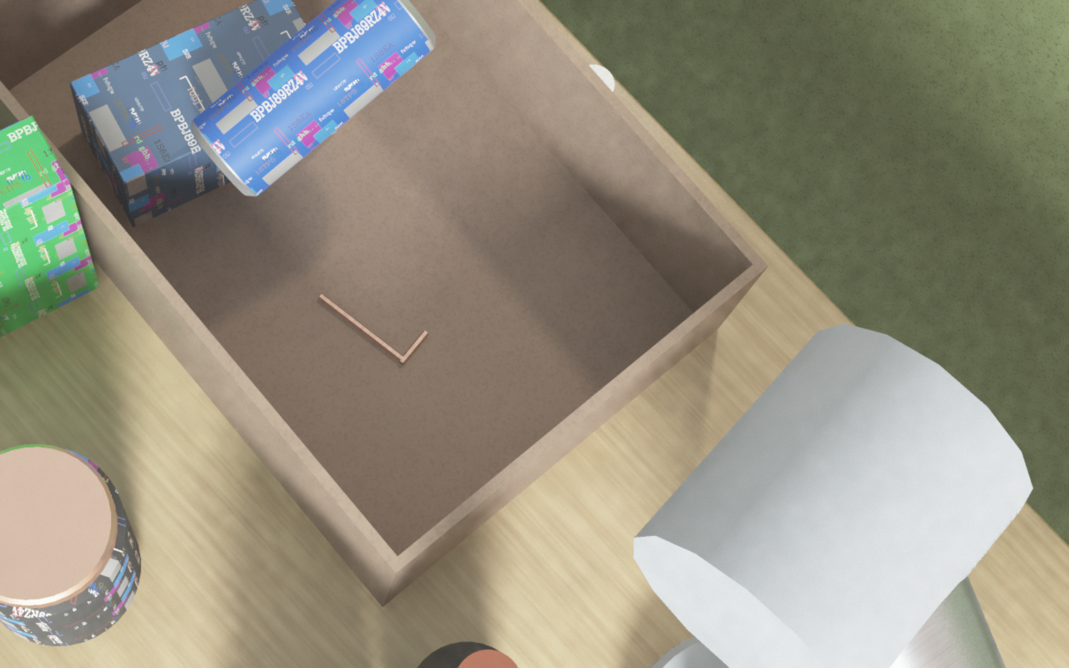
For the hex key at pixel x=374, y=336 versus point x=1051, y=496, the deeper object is point x=1051, y=496.
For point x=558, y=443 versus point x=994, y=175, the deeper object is point x=994, y=175.
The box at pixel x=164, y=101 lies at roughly 1038 mm from the camera.
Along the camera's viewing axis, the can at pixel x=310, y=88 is 989 mm out.
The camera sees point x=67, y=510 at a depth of 903 mm.
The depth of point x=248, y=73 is 1006 mm.
